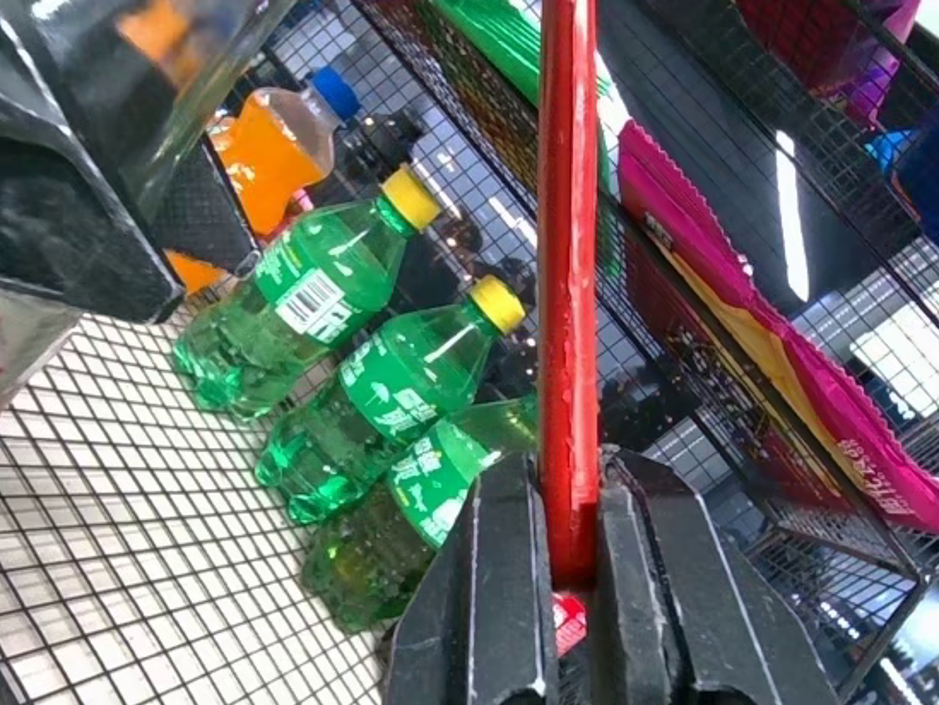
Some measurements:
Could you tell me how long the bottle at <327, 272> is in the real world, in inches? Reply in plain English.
Looks like 6.3 in.
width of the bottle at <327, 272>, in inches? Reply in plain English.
Roughly 2.2 in.
